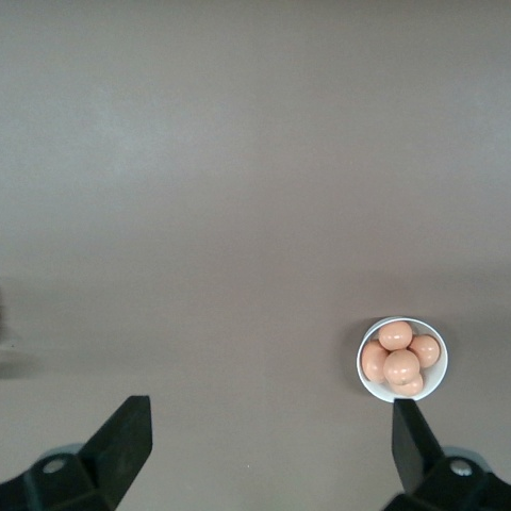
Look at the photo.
The brown egg at (400, 367) — how far ahead of the fingertips along the approach axis?
A: 0.52 m
B: 0.33 m

B

Where does the bowl at (433, 375) sit, left or right, with respect to the gripper?
A: left
B: right

B

My fingers vs the brown egg at (400, 367): how far apart, left to right?
A: 0.14 m to the left
B: 0.14 m to the right

B

At what distance from the camera does the bowl at (433, 375) appear?
A: 0.54 m
B: 0.37 m

A

